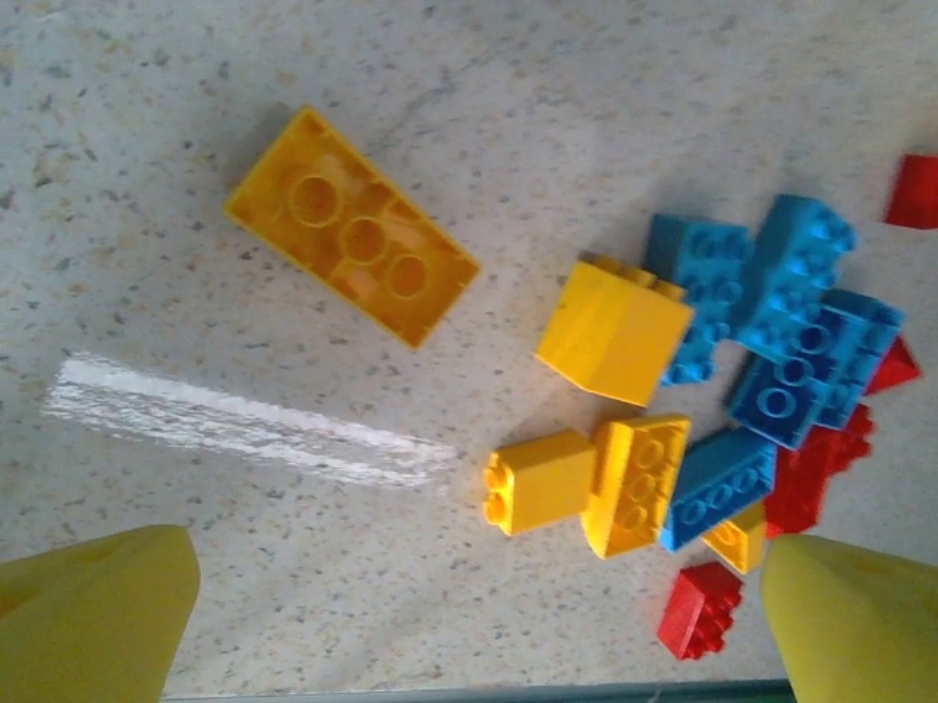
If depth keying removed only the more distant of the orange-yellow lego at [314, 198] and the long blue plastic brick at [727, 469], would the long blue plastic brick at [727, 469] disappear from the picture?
yes
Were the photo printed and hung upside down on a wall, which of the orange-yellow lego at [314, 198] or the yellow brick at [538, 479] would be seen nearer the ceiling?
the yellow brick
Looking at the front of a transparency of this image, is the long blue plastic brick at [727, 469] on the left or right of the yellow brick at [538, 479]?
right
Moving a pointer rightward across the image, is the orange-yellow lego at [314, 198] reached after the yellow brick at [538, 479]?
no
